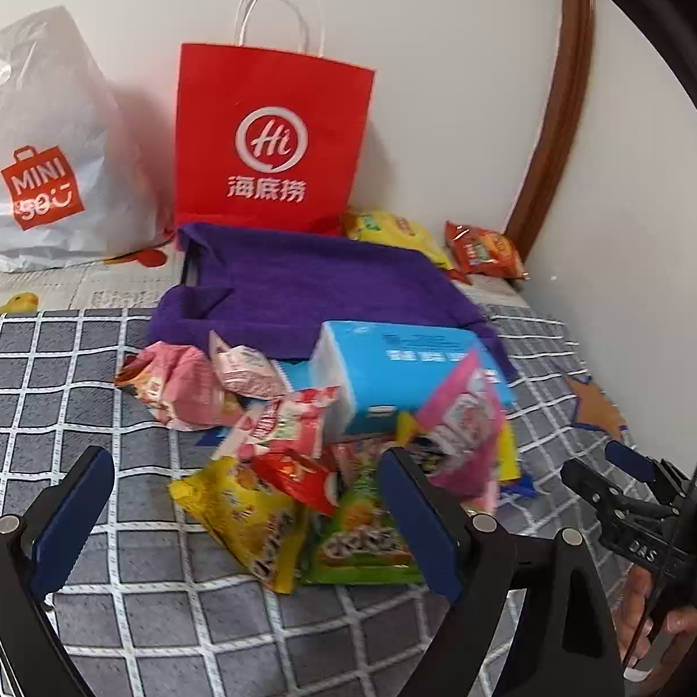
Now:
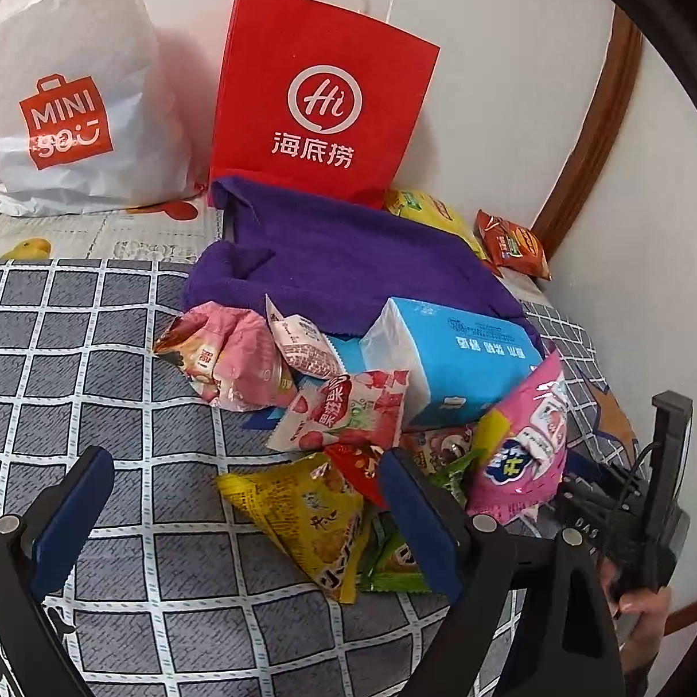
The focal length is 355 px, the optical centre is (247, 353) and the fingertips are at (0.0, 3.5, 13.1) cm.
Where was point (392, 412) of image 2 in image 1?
[313, 423]
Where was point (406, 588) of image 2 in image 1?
[344, 581]
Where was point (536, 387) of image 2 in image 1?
[452, 388]
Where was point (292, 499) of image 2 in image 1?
[218, 497]
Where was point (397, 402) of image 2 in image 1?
[318, 415]
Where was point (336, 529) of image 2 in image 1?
[256, 522]
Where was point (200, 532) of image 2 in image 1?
[154, 529]
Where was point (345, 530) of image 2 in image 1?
[267, 525]
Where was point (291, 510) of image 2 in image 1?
[219, 507]
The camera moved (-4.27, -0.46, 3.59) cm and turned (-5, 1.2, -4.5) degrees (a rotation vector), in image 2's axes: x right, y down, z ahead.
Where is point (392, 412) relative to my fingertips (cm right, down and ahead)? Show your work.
In image 1: (313, 423)
Lens distortion: too large to triangulate
Depth by eye: about 16.7 cm
Right of the camera: about 7.3 cm
Down from the camera: about 3.0 cm
From the fingertips = (right, down, depth) - fingertips = (7.3, 3.0, 16.7) - (0.0, 3.5, 13.1) = (7.3, -0.5, 3.6) cm
Between the fingers? no
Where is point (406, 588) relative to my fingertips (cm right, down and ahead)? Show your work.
In image 1: (344, 581)
Lens distortion: too large to triangulate
Depth by eye: about 13.8 cm
Right of the camera: about 8.1 cm
Down from the camera: about 12.0 cm
From the fingertips = (right, down, depth) - fingertips = (8.1, 12.0, 13.8) - (0.0, 3.5, 13.1) = (8.1, 8.5, 0.7) cm
Between the fingers? no
